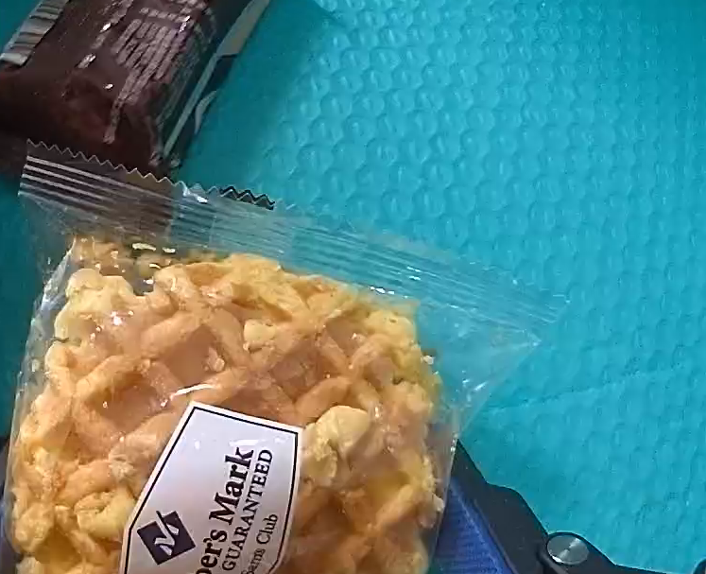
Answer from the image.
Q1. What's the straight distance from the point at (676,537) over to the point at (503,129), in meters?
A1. 0.119 m

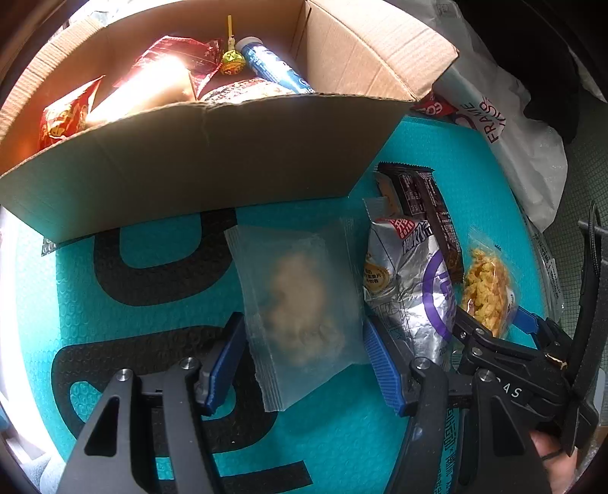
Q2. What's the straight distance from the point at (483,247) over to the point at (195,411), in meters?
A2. 0.257 m

